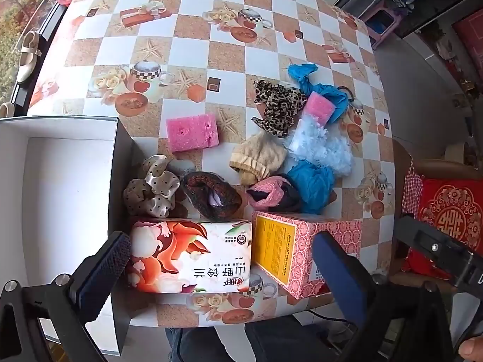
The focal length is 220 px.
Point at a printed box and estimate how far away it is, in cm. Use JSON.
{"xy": [281, 238], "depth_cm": 22.0}
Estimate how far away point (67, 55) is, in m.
0.28
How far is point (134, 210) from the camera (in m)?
0.26
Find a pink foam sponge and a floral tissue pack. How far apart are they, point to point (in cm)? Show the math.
Pink foam sponge: at (195, 132), depth ≈ 29.2 cm
Floral tissue pack: at (176, 256), depth ≈ 22.9 cm
Difference in the image plane ≈ 15.1 cm
Depth difference = 29.2 − 22.9 = 6.3 cm
Total distance = √(difference in the image plane² + depth difference²) = √(15.1² + 6.3²) = 16.4 cm
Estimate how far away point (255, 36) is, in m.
0.35
